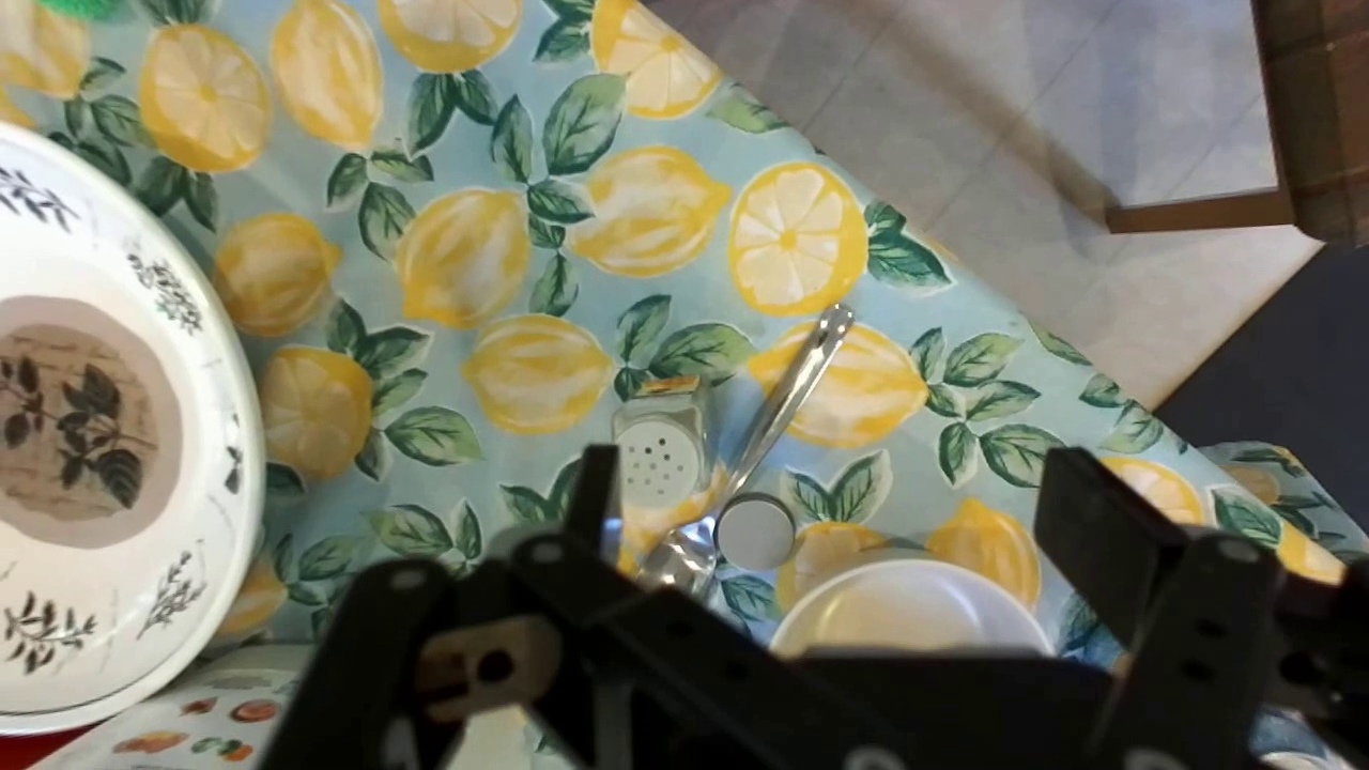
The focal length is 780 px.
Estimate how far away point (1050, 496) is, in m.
0.157
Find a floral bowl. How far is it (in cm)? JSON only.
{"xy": [131, 445], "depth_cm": 45.7}
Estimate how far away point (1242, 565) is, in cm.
11.2
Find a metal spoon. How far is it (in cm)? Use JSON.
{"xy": [681, 559], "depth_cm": 42.9}
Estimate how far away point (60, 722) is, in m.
0.420
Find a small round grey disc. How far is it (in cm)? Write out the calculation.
Position in the image: (753, 536)
Opposite edges: (716, 532), (795, 532)
Apparent size = 795 - 716 = 79 px
Physical size ≈ 4.3 cm
Depth = focal length * physical size / apparent size = 780 * 4.3 / 79 = 42.5 cm
